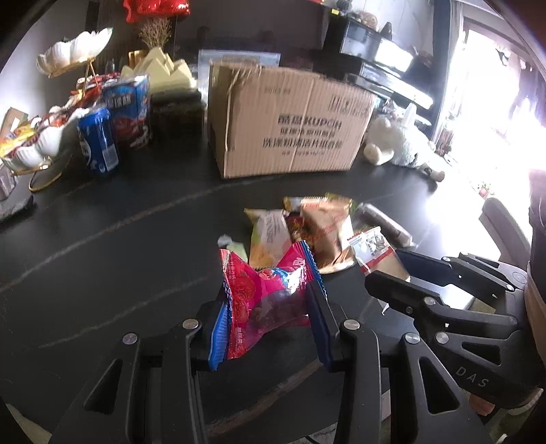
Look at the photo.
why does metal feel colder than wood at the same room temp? Metal conducts heat away from your skin faster than wood does.
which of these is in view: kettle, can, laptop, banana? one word can
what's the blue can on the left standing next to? a larger dark blue packet
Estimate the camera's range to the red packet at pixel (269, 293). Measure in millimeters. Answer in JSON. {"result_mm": 102}
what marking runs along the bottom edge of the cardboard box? a row of small dark marks
